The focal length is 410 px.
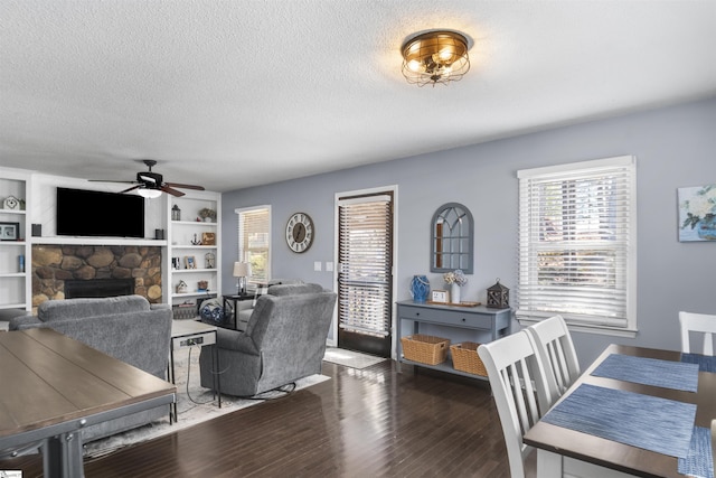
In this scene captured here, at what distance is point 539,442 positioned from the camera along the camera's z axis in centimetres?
113

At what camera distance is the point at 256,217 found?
24.0 ft

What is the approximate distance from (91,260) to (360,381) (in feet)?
16.8

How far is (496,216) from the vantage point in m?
4.20

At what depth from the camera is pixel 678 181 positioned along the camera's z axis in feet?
10.5

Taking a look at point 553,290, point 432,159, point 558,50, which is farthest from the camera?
point 432,159

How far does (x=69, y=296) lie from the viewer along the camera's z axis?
634 cm

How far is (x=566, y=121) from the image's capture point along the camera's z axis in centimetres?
360

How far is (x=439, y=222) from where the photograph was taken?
4.68 meters

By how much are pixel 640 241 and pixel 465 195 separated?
166 centimetres

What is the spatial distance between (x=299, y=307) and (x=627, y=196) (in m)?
2.95

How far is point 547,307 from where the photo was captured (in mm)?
3854

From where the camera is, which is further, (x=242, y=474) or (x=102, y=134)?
(x=102, y=134)

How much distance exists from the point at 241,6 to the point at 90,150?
12.1 ft

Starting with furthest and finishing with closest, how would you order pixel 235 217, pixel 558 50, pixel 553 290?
1. pixel 235 217
2. pixel 553 290
3. pixel 558 50

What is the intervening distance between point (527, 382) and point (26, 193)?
7.01 metres

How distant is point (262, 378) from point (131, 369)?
214cm

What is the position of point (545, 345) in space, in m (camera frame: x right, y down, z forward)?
(0.86, 0.49, 1.86)

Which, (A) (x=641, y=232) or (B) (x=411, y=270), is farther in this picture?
(B) (x=411, y=270)

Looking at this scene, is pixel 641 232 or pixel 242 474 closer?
pixel 242 474

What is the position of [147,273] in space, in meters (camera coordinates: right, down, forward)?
(-3.76, 0.62, 7.23)

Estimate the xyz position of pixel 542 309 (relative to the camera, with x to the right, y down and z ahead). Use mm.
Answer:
(1758, 673, 3873)

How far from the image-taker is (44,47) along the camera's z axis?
2.29 m
